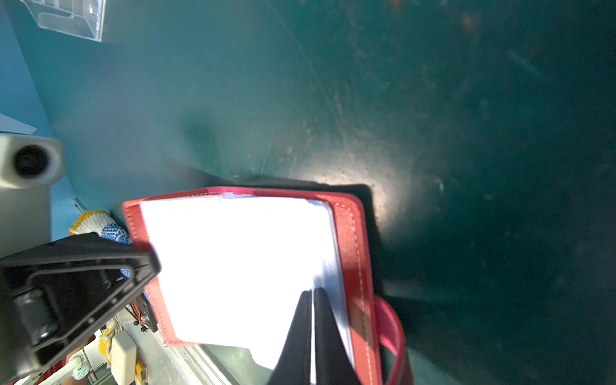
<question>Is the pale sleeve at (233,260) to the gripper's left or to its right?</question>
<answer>Left</answer>
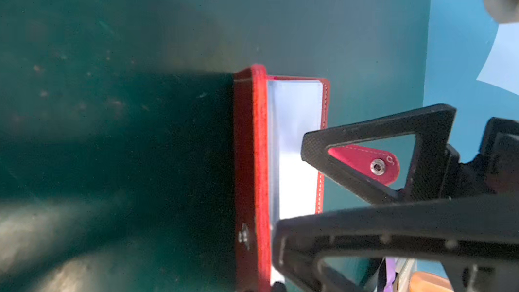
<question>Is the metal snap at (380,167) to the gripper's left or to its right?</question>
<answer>Right</answer>
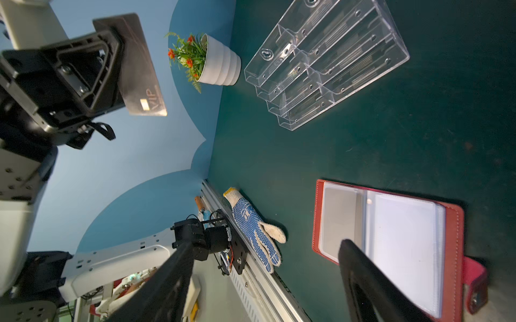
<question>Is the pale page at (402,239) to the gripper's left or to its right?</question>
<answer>Right</answer>
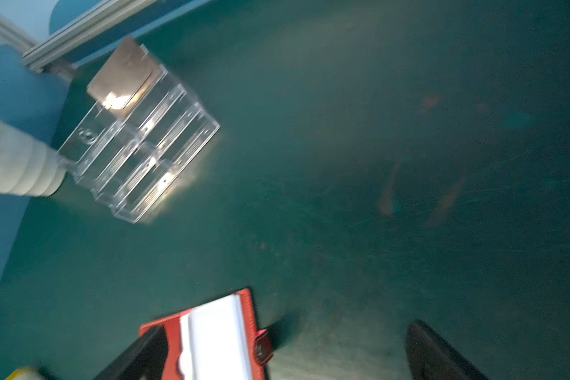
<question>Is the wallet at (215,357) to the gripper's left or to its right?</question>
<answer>Left</answer>
